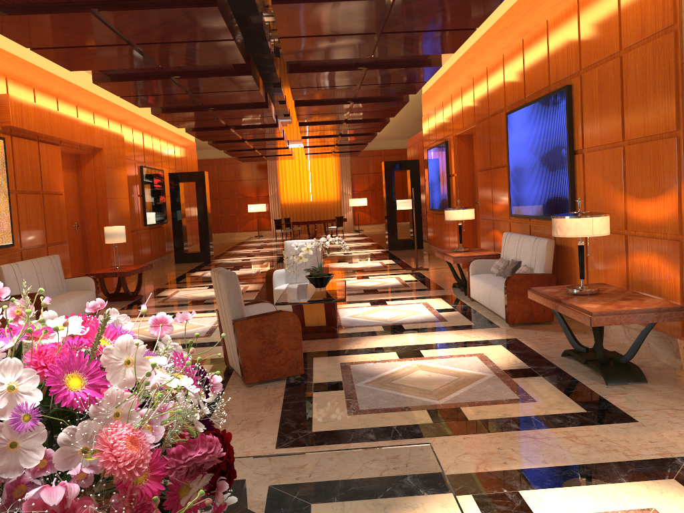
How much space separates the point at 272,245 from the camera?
21.3m

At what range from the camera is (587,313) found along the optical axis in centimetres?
431

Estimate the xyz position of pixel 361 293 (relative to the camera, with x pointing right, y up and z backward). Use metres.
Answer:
(0.30, -0.97, -9.41)

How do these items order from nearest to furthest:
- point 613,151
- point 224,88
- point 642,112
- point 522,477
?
1. point 522,477
2. point 642,112
3. point 613,151
4. point 224,88

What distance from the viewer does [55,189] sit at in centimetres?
944

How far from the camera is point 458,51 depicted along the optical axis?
11.0 meters

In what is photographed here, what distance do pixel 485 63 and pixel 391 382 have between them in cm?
627

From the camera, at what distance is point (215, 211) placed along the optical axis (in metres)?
27.7

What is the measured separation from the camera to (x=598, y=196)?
5826 millimetres

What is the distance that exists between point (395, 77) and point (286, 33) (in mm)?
2942

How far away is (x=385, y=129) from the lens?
23.6 meters

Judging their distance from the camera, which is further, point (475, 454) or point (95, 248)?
point (95, 248)

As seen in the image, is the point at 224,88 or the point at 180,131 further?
the point at 180,131

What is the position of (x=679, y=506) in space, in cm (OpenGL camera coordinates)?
(157, -127, -274)

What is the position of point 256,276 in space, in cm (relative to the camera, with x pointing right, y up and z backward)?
(-179, -92, -1235)

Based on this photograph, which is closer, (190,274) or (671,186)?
(671,186)

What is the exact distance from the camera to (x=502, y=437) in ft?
11.9

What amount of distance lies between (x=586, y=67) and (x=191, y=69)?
16.4ft

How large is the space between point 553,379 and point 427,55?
485 centimetres

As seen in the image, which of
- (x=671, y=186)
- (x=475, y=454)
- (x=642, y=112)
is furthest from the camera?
(x=642, y=112)

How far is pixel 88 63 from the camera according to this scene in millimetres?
6982

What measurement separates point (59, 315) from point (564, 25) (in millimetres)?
6929

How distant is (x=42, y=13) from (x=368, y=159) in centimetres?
2309
